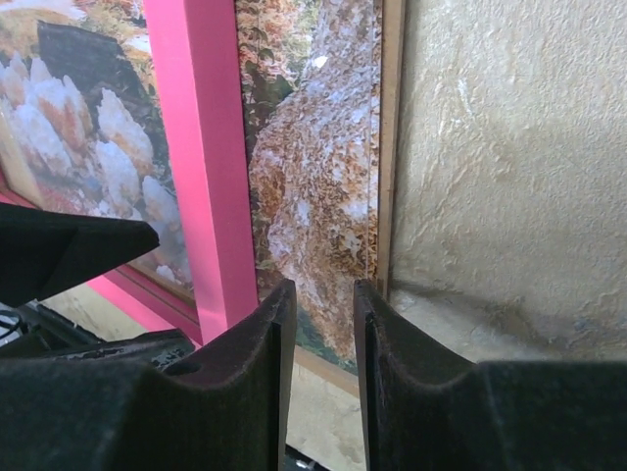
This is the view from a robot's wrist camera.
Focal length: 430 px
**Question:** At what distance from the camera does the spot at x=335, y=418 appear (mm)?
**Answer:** It's about 211 mm away.

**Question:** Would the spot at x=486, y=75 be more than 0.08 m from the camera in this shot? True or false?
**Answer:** True

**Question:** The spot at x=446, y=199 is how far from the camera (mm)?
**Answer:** Maybe 126 mm.

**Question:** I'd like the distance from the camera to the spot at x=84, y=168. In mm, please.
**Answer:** About 261 mm from the camera.

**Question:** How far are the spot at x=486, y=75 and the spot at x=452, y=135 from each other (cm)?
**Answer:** Just about 1.8 cm.

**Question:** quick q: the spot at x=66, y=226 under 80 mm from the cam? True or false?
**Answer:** False

